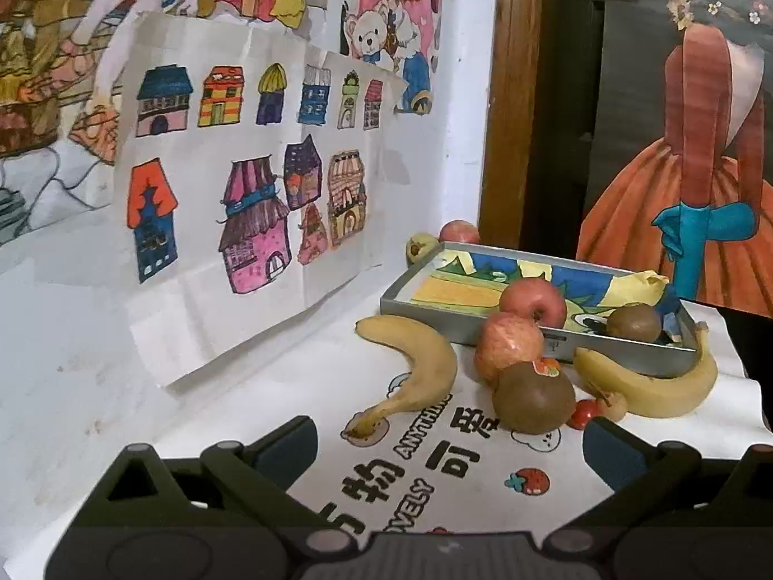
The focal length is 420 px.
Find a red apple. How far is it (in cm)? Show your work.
Position in the image: (532, 301)
Opposite edges: (504, 289), (567, 310)
Apparent size = √((567 - 504)² + (310 - 289)²) = 66 px
True size ≈ 6.7 cm
Depth = focal length · true size / apparent size = 420 · 6.7 / 66 = 42.6 cm
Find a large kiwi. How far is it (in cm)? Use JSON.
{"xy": [534, 399], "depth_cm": 29.6}
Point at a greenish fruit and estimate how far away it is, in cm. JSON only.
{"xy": [420, 247], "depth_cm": 61.9}
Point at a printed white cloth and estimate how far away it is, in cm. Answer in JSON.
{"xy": [475, 469], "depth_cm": 27.7}
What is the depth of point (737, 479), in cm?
6.8
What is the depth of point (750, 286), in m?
0.796
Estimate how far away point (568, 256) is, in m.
0.925
